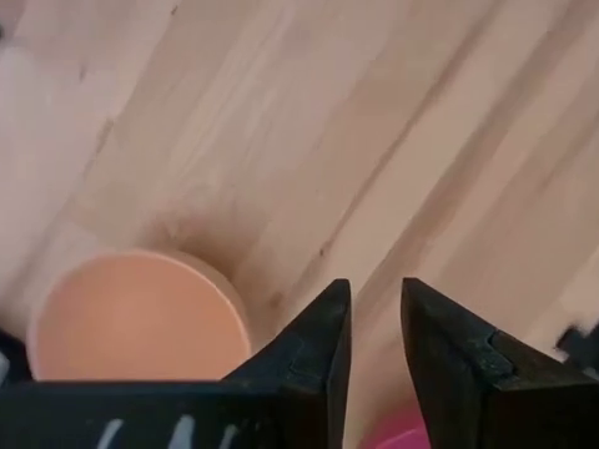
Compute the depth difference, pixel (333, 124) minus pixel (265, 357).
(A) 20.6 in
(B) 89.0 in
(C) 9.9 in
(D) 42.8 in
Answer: (C)
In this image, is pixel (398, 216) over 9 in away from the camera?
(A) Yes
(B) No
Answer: (A)
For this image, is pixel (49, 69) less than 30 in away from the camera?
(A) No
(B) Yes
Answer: (B)
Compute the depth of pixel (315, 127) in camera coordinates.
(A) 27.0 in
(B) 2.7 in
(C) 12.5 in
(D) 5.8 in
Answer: (C)
